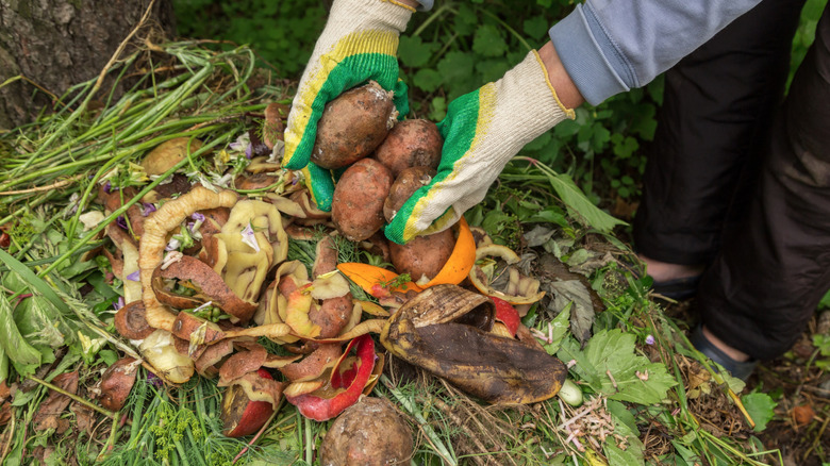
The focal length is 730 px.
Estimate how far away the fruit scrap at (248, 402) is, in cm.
63.5
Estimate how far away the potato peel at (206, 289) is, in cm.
63.9
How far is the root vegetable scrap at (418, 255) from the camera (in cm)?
69.1
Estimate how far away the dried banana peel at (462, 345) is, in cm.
64.8
